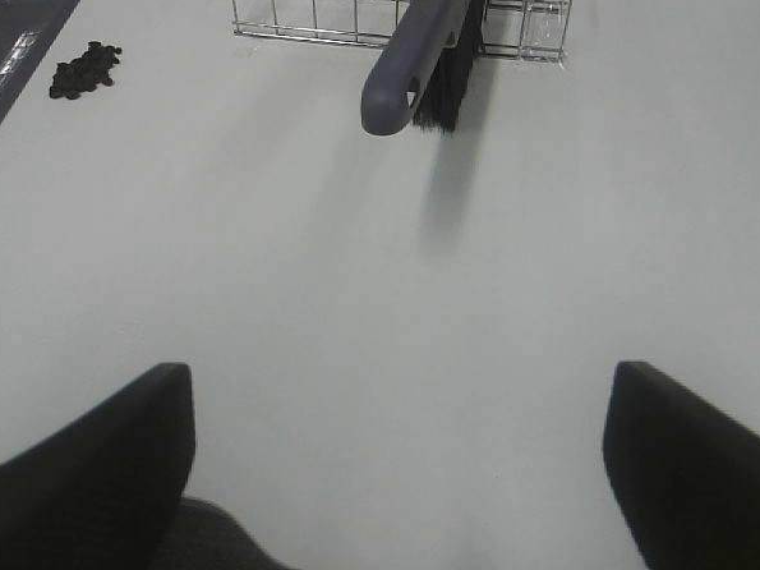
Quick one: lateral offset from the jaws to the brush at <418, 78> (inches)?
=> right: 0.6 in
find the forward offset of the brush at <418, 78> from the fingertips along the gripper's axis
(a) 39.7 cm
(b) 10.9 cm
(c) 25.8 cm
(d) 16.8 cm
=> (c)
